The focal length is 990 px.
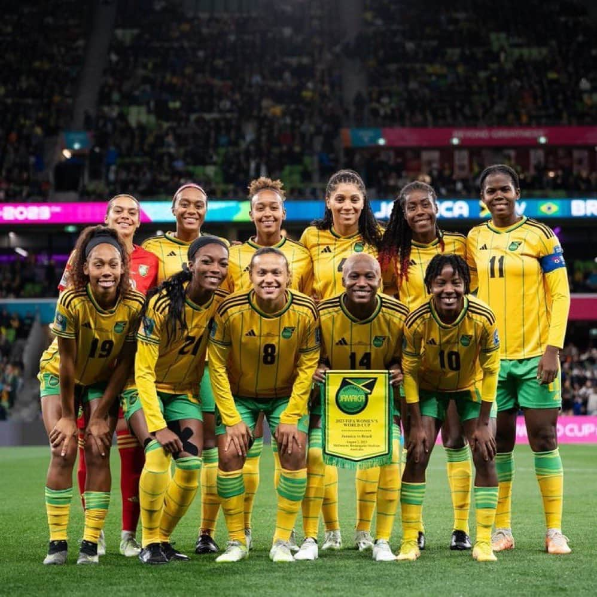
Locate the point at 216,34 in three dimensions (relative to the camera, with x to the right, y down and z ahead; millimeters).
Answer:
(-3158, -10139, 38000)

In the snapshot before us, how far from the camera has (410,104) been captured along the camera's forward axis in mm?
32938

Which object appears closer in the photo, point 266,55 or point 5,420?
point 5,420

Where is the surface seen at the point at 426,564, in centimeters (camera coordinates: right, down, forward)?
(74, 153, 569)

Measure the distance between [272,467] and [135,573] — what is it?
9.94 metres

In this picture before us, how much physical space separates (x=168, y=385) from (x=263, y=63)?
31228 mm

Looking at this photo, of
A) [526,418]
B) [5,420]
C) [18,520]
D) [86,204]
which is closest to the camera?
[526,418]

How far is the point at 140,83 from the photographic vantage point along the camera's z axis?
35031 millimetres

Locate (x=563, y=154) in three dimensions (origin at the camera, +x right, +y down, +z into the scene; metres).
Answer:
(8.62, -4.70, 32.22)

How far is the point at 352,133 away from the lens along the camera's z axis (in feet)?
101

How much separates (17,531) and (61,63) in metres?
31.3

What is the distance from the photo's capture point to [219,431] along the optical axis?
6.02 meters

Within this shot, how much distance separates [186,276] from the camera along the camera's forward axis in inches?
242

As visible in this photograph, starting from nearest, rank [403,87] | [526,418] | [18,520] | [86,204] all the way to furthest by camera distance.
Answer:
[526,418]
[18,520]
[86,204]
[403,87]

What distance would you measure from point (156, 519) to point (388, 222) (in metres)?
2.58

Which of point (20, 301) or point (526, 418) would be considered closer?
point (526, 418)

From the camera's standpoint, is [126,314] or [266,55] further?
[266,55]

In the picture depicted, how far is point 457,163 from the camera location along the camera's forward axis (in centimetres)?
3241

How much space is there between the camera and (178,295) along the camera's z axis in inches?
238

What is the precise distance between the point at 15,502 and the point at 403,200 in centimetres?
576

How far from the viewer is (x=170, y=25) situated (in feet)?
127

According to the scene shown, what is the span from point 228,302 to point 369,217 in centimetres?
138

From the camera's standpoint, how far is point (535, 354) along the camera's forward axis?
6305 mm
